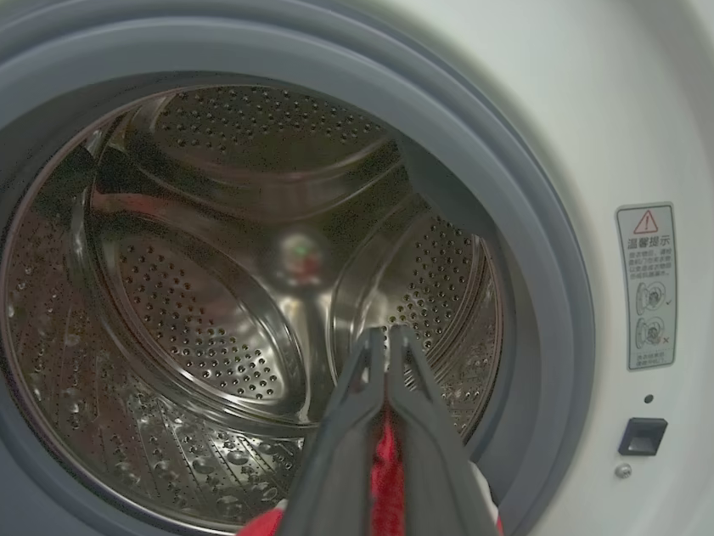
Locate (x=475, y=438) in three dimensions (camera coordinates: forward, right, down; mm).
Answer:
(276, 79, 115)

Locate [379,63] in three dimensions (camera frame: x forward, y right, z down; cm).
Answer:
(15.4, 0.8, -7.6)

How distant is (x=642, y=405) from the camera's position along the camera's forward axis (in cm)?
19.5

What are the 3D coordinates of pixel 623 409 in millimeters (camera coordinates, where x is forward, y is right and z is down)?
(196, 131, 70)

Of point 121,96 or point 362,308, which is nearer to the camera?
point 121,96

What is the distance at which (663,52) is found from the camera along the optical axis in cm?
15.6

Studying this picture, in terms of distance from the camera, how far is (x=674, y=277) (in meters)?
0.18

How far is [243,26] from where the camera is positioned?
0.489 feet

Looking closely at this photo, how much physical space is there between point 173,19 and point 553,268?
0.17 m

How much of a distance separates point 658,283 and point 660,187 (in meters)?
0.04

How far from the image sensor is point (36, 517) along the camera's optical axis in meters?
0.24

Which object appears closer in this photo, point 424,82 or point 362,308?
point 424,82

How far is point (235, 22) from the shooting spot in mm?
150

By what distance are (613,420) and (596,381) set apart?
0.03 m

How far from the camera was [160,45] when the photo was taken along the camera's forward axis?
0.15 metres

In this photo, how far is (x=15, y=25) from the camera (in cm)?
14.7

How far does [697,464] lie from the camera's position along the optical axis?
0.19 m

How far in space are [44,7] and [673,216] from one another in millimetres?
260

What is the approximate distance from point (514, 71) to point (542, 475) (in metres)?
0.19

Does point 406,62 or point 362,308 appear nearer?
point 406,62

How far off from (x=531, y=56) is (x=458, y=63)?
29mm
